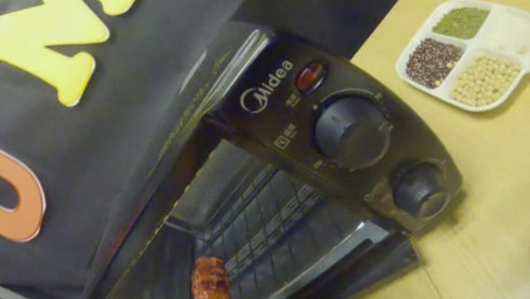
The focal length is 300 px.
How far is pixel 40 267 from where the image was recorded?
589mm

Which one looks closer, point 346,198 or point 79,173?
point 346,198

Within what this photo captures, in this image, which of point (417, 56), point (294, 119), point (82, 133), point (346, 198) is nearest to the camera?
point (294, 119)

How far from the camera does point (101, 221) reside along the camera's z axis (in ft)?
1.924

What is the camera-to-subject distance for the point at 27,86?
468mm

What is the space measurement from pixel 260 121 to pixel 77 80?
1.703 feet

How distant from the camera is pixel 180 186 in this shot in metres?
0.145

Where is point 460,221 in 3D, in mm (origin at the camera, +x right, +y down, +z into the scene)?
(160, 57, 198)

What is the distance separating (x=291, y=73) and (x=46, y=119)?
0.585 metres

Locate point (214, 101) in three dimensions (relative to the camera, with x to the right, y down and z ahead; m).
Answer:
(-0.022, -0.025, 0.133)

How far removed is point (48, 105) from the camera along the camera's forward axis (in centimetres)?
49.2

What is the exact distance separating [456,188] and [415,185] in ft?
0.171

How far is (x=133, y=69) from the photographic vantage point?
50.3 cm

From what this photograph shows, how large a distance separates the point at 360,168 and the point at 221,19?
0.457 m

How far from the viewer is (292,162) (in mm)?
150

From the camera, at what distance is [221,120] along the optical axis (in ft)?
0.439

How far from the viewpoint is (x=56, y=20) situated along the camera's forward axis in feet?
1.430

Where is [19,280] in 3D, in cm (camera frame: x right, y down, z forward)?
(-71.0, 42.1, 58.4)

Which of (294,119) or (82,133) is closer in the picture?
(294,119)

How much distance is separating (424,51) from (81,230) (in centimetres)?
76.2

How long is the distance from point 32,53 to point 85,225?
46.0 cm

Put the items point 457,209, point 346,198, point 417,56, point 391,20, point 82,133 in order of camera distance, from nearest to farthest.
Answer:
point 346,198 → point 457,209 → point 417,56 → point 391,20 → point 82,133

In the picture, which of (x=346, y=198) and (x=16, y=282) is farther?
(x=16, y=282)
